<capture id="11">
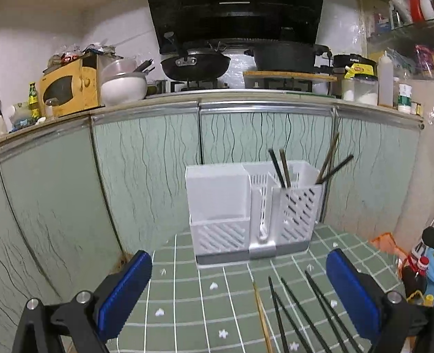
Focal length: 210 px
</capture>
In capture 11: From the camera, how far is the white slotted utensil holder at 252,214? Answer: 14.1 inches
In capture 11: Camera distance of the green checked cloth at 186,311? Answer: 11.6 inches
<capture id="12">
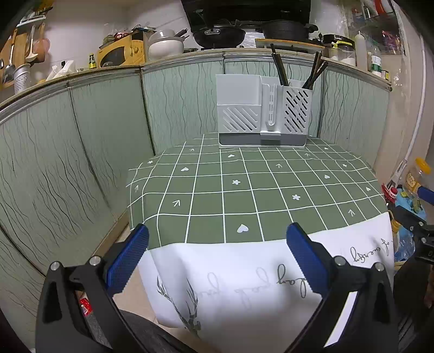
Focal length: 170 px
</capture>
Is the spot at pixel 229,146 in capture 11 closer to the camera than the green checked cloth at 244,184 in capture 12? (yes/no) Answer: no
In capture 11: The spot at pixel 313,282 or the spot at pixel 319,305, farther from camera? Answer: the spot at pixel 313,282
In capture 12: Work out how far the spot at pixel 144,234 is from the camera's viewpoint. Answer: 4.1 inches
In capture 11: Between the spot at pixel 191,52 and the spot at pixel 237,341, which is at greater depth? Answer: the spot at pixel 191,52
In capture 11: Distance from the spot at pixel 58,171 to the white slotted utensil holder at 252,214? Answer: 25.2 inches
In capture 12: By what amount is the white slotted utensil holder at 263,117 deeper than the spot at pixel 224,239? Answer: 6.9 inches
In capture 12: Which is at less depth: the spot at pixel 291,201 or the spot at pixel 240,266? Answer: the spot at pixel 240,266
